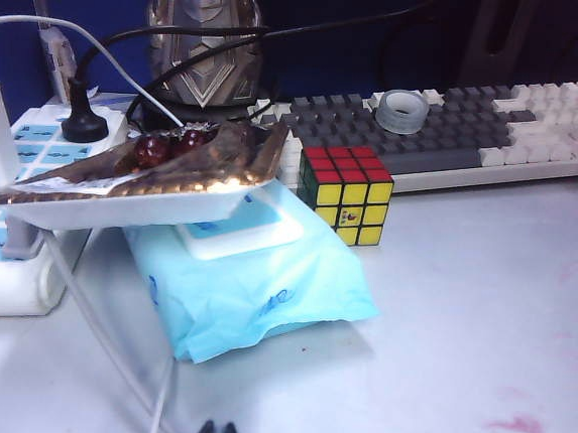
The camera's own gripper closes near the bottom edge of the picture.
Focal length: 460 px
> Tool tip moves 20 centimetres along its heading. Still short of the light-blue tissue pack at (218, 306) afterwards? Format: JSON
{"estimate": false}
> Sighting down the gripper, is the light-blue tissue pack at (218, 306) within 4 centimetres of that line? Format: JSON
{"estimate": false}
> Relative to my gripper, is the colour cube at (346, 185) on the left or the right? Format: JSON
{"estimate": "right"}
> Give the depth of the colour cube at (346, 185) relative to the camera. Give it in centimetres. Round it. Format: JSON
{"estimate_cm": 32}
